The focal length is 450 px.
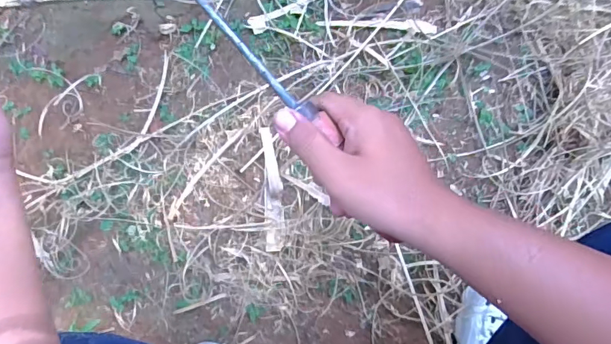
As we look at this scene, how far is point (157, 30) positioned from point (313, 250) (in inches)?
18.47

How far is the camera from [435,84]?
2.443 ft

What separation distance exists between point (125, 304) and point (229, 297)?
0.527 ft

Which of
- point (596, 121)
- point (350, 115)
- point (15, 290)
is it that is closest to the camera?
point (15, 290)

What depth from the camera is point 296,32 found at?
2.571ft

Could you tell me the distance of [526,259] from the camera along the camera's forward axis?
0.856ft

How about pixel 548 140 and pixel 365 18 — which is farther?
pixel 365 18

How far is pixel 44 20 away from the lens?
0.798m

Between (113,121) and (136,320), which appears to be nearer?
(136,320)

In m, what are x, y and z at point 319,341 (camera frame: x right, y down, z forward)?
(0.022, 0.264, 0.695)

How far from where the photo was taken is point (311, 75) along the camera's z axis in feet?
2.472

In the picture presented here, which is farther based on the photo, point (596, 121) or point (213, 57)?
point (213, 57)

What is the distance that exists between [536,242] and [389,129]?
4.58 inches

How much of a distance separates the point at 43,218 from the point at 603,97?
0.871m

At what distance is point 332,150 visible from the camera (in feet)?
0.974

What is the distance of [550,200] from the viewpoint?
2.246 ft

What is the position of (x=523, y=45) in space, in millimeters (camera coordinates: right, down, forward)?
(361, -209, 743)

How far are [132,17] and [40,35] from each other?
0.522 ft

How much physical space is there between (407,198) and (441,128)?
0.489 meters

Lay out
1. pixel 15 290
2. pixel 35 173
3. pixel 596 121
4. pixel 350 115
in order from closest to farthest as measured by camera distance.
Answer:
pixel 15 290
pixel 350 115
pixel 596 121
pixel 35 173

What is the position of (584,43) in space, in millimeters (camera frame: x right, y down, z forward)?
(439, -202, 702)

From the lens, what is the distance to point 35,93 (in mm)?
773

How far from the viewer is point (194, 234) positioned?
0.718 m
